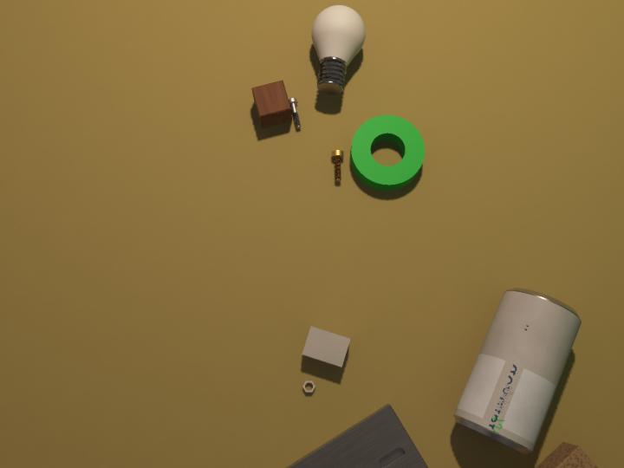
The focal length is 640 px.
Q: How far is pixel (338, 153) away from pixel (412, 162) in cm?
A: approx. 7 centimetres
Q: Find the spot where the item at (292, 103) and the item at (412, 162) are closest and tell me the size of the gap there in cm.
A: approx. 5 centimetres
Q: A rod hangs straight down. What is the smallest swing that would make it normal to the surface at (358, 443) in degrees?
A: approx. 0°
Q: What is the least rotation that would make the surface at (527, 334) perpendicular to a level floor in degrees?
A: approx. 70°
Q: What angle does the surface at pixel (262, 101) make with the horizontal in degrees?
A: approx. 0°
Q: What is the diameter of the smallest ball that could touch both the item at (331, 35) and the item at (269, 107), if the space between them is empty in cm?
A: approx. 3 centimetres
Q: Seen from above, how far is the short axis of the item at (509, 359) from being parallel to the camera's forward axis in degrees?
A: approx. 65°
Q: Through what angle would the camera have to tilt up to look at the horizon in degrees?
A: approx. 78°
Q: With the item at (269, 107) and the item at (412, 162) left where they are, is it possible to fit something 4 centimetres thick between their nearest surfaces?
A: yes
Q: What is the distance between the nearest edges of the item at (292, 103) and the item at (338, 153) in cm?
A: approx. 4 centimetres
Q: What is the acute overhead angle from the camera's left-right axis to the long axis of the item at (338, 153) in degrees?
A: approx. 89°
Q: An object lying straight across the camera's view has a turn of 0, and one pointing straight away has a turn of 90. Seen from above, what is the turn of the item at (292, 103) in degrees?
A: approx. 77°
